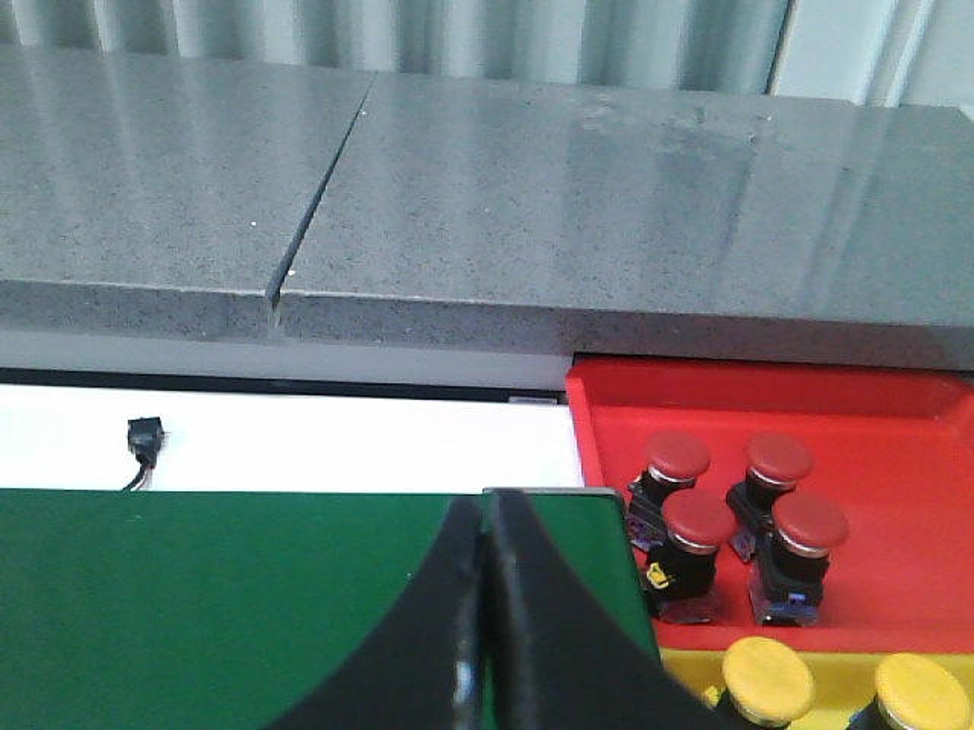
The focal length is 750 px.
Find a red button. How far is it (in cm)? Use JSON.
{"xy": [677, 455], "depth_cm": 42.7}
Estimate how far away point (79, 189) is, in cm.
64.2
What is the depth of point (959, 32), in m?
0.982
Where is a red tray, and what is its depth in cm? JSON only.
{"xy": [888, 434], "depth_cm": 57.4}
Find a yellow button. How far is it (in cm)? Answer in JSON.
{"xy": [769, 680], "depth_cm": 31.5}
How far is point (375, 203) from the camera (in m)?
0.660
